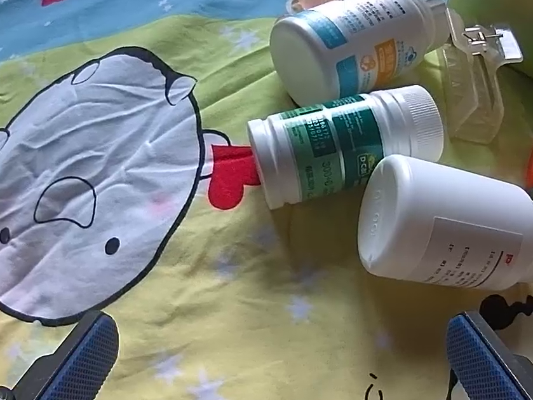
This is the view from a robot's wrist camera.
- Imagine showing someone this image flipped left-to-right; which object would they see farther right, the green-labelled white pill bottle seen at (326, 147) or the plain white plastic bottle seen at (432, 222)?
- the green-labelled white pill bottle
- Using pixel coordinates with the origin at the top-left corner, does the plain white plastic bottle seen at (432, 222) have a smaller x value than the green-labelled white pill bottle seen at (326, 147)?
- no
- Reading the picture as a north-up map, is the green-labelled white pill bottle seen at (326, 147) further south than the plain white plastic bottle seen at (432, 222)?
- no
